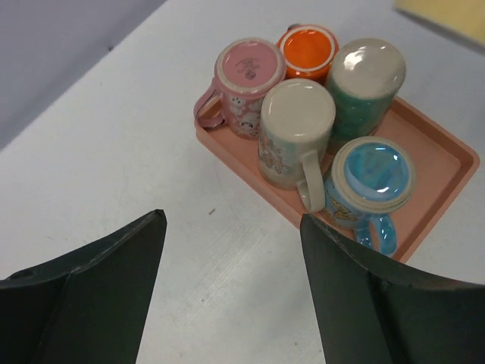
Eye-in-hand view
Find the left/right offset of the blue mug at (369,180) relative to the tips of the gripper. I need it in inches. It's 5.3 in to the right.
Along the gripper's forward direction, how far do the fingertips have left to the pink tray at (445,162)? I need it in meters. 0.207 m from the fingertips.
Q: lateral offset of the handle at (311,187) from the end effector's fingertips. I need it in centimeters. From here, 8.2 cm to the right.
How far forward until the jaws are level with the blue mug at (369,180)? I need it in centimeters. About 11.6 cm along the axis.
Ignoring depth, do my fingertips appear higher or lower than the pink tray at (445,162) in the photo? In the photo, the fingertips appear lower than the pink tray at (445,162).
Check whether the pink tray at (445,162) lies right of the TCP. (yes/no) yes
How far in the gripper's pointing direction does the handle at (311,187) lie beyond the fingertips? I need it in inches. 5.2 in forward.
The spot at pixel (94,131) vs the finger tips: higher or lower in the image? In the image, the spot at pixel (94,131) appears higher than the finger tips.
